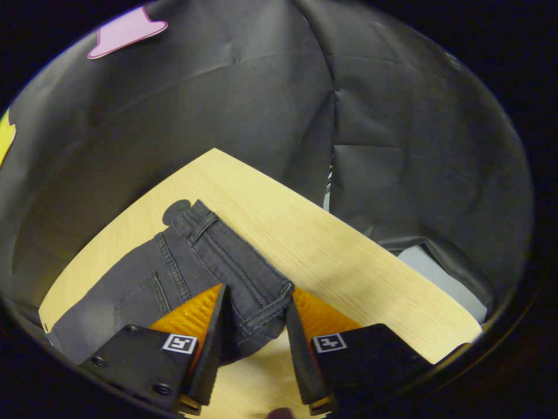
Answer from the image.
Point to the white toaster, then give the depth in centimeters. Can't see any white toaster.
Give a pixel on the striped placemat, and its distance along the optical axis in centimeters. No striped placemat in view.
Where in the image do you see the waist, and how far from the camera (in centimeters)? x=241, y=273, 13.4 cm
